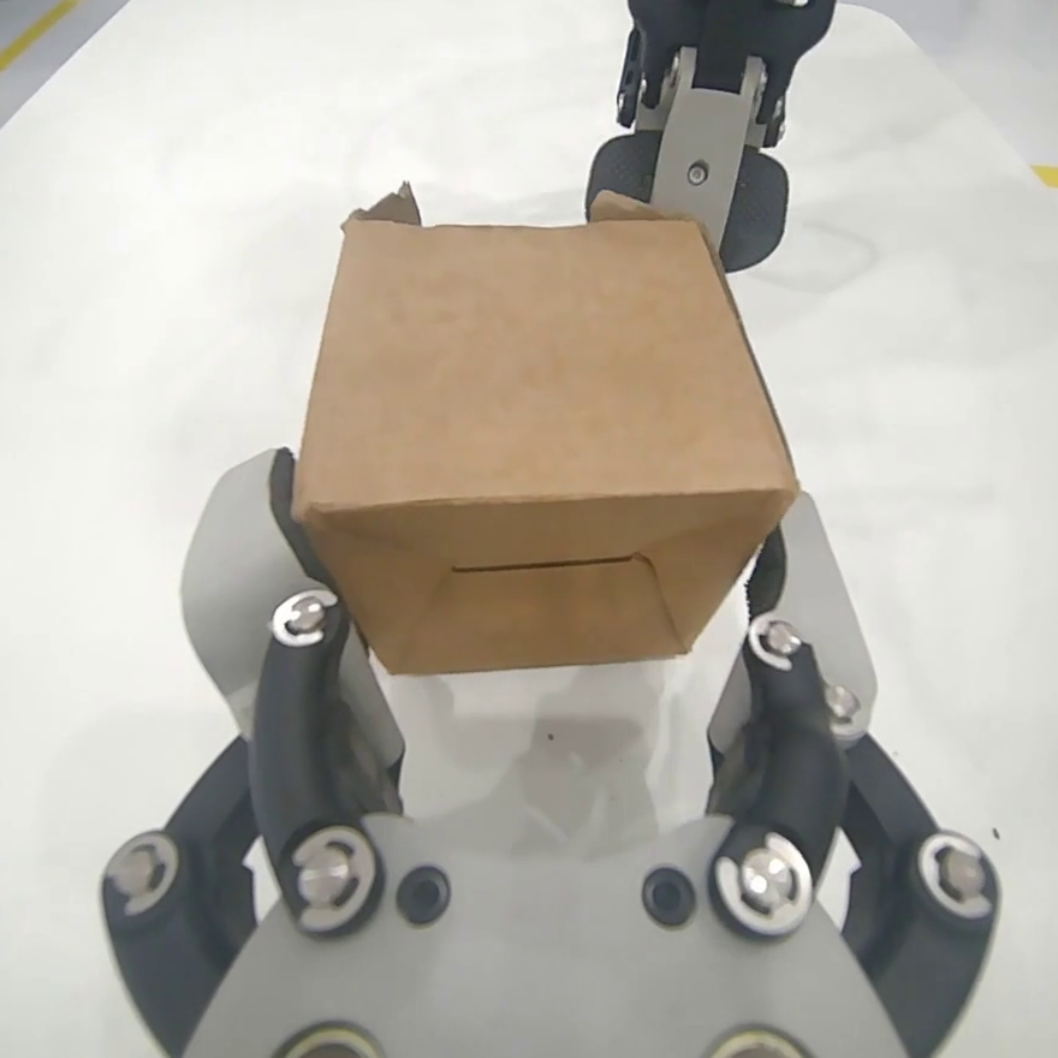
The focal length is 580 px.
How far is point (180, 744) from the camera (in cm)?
14.1
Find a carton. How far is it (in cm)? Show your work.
Location: (541, 376)
Edge pixels: (300, 449), (786, 444)
Size in the image = sqrt((786 - 300)^2 + (449 - 444)^2) = 486 px
True size ≈ 8.0 cm
Depth = focal length * true size / size in the image = 580 * 8.0 / 486 = 9.5 cm
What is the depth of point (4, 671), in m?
0.148
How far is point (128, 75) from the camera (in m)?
0.332
